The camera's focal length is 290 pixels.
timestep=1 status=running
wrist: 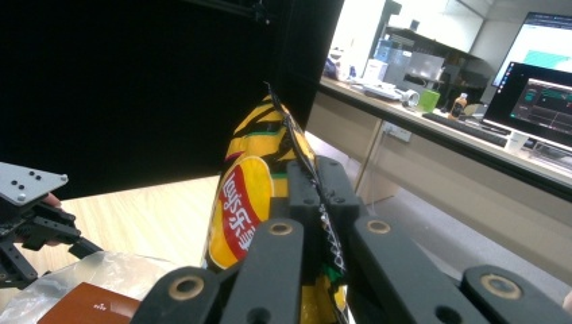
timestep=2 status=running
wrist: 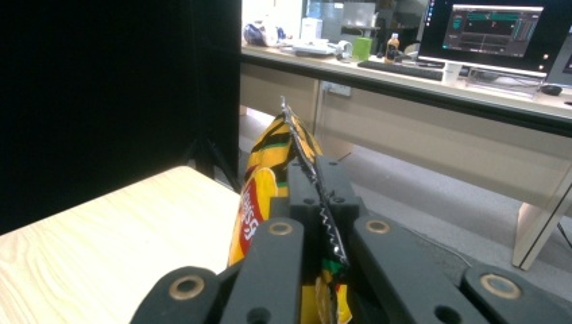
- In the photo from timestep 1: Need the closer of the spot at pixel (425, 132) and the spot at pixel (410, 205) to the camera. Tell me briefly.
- Going with the spot at pixel (425, 132).
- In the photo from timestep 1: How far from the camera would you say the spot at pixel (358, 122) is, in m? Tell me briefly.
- Roughly 1.87 meters.
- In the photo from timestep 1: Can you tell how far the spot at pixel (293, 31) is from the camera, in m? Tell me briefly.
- It's 1.50 meters away.
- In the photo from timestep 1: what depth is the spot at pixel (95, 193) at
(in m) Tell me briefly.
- That's 1.34 meters.
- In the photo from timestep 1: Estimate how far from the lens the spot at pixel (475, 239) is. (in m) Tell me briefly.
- About 2.03 meters from the camera.
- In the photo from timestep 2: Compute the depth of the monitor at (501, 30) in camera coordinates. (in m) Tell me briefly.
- Roughly 1.35 meters from the viewpoint.
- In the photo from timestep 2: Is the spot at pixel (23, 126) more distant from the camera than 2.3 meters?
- no
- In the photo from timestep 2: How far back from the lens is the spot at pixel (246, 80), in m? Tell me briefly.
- About 2.00 meters.
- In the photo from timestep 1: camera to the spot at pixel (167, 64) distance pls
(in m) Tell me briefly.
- 1.27 meters or so.
